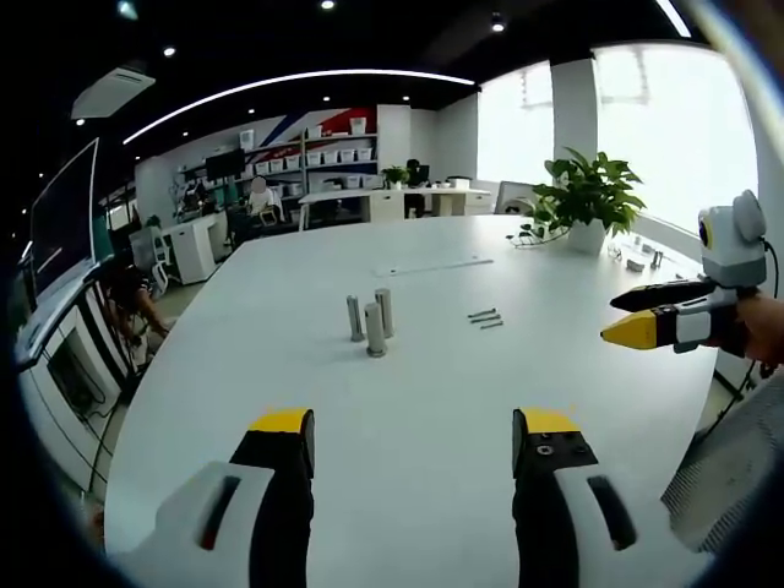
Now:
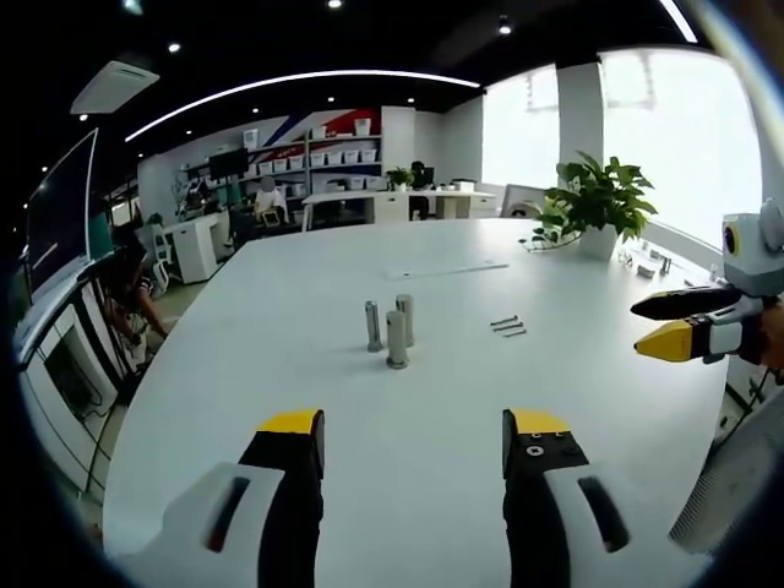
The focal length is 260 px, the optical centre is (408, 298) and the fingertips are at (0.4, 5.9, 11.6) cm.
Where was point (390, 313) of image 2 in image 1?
[368, 305]
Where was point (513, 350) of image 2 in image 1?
[493, 342]
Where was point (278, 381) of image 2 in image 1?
[271, 374]
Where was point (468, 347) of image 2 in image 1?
[448, 338]
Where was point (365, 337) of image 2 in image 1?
[348, 329]
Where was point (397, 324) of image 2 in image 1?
[374, 315]
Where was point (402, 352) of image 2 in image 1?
[380, 341]
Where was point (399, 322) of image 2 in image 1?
[376, 314]
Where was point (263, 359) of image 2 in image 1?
[258, 353]
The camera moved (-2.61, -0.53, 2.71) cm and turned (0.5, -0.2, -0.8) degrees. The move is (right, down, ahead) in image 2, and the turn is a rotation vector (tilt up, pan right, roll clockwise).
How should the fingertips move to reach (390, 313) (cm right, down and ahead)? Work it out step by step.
In image 1: (368, 305)
Lens distortion: small
With the camera's turn undone = (368, 305) rotated by (-0.5, 0.2, 0.8) degrees = (369, 307)
Disparity in x = 369 − 390 = -21 px
Pixels from centre = 369 − 408 = -39 px
Depth = (focal length × move right − pixels from centre × move ahead) / disparity = (260 × (-2.61) − (-39) × 2.71) / (-21) = (-678.6 − (-105.69)) / (-21) = -572.91 / (-21) = 27.3 cm
Right of the camera = (x − centre x) × depth / focal length = (390 − 408) × 27.3 / 260 = -1.9 cm
Down from the camera = (y − centre y) × depth / focal length = (313 − 298) × 27.3 / 260 = 1.6 cm
From the fingertips = (right, down, depth) − fingertips = (-1.9, 1.6, 27.3) − (0.4, 5.9, 11.6) = (-2.3, -4.3, 15.7) cm
Is that point where the fingertips would close? no
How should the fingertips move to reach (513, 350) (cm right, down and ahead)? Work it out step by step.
In image 1: (493, 342)
Lens distortion: too large to triangulate
Depth by eye ≈ 31.0 cm
Right of the camera ≈ 13.6 cm
Down from the camera ≈ 6.7 cm
From the fingertips = (right, down, depth) − fingertips = (13.6, 6.7, 31.0) − (0.4, 5.9, 11.6) = (13.2, 0.8, 19.4) cm
Is that point where the fingertips would close? no
